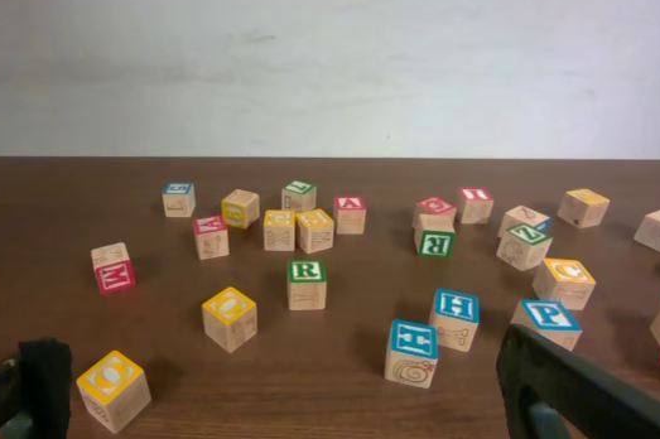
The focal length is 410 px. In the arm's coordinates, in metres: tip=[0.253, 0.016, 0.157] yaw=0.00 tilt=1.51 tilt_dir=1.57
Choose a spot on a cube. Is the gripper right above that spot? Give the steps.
Cube: pixel (112, 384)
Where the gripper would land: below the picture
Error right in the picture ≈ -0.098 m
Error up in the picture ≈ 0.098 m
Picture right, in the arm's axes = (cos(yaw), sin(yaw)) = (cos(0.00), sin(0.00)) = (1.000, 0.000)
Picture up, in the arm's axes = (-sin(yaw), cos(yaw)) = (0.000, 1.000)
Move = error right * picture right + error up * picture up = -0.098 * (1.000, 0.000) + 0.098 * (0.000, 1.000) = (-0.098, 0.098) m
Target = tip + move = (0.253, 0.016) + (-0.098, 0.098) = (0.155, 0.114) m
Length of the move = sqrt((-0.098)^2 + 0.098^2) = 0.139 m
Lined up (within 0.02 m)? 0.139 >= 0.02, so no
